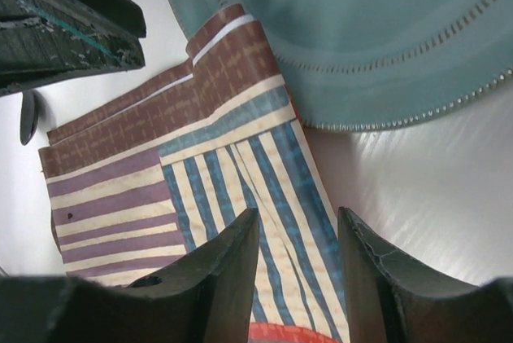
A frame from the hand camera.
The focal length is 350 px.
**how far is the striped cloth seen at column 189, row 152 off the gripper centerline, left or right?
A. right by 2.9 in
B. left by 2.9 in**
B. left by 2.9 in

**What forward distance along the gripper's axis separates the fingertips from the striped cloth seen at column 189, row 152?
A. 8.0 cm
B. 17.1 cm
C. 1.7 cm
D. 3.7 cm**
A. 8.0 cm

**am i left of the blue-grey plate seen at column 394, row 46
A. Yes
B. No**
A. Yes

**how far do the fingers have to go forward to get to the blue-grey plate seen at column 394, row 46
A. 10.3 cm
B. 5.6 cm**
B. 5.6 cm

